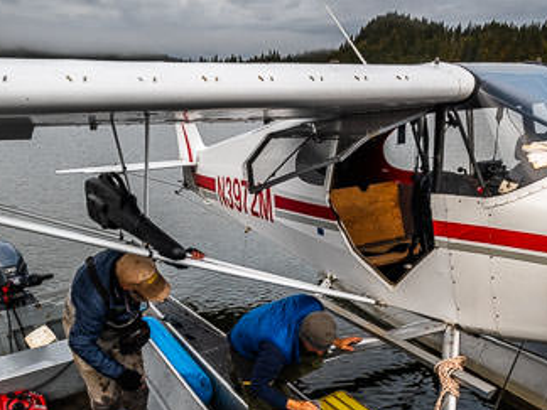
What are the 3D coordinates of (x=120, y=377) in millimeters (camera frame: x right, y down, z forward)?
(-1248, 1417, 4196)

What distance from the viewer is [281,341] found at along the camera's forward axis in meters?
4.53

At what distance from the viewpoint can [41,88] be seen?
3090 mm

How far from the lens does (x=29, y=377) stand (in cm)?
528

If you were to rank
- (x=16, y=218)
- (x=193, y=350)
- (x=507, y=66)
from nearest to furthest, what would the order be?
(x=16, y=218), (x=507, y=66), (x=193, y=350)

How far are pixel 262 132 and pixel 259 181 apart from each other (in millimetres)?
566

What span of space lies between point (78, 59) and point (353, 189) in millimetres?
3065

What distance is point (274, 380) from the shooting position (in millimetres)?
4547

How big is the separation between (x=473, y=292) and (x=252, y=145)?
10.7ft

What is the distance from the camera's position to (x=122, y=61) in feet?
12.4

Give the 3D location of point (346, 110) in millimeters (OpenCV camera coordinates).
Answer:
(572, -681, 4597)

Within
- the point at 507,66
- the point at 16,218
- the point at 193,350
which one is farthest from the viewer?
the point at 193,350

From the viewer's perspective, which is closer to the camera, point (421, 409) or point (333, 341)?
point (333, 341)

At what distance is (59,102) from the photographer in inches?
123

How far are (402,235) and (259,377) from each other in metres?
2.13

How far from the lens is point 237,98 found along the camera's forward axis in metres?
3.61

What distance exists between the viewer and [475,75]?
4365 mm

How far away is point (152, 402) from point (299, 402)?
166cm

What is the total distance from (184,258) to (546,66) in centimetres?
332

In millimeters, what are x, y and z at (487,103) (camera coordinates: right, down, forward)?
(1523, -660, 4190)

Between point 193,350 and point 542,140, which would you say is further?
point 193,350

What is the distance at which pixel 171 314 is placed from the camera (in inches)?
270
